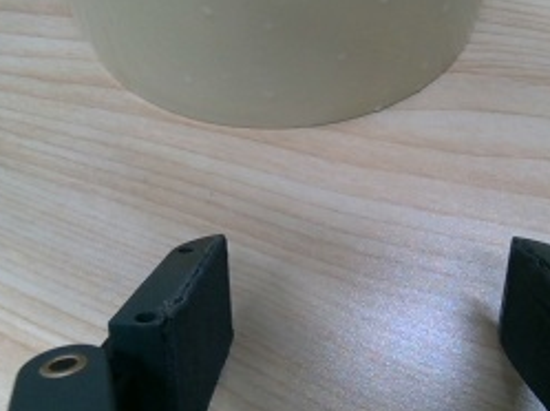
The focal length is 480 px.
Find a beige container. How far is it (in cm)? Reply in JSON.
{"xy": [241, 58], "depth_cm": 11.5}
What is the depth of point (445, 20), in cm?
12.7
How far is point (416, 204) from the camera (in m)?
0.123
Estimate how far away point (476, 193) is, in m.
0.125
